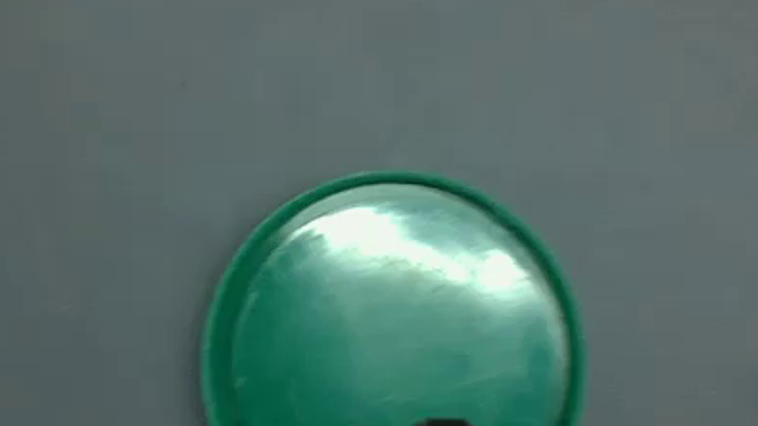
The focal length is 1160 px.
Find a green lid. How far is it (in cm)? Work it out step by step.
Location: (392, 300)
Edges: (201, 365), (578, 329)
Size in the image = sqrt((578 - 201)^2 + (365 - 329)^2) = 379 px
True size ≈ 8.8 cm
Depth = focal length * true size / size in the image = 1160 * 8.8 / 379 = 26.9 cm
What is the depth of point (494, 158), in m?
0.282
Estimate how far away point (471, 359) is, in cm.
27.3
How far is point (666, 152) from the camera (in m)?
0.284
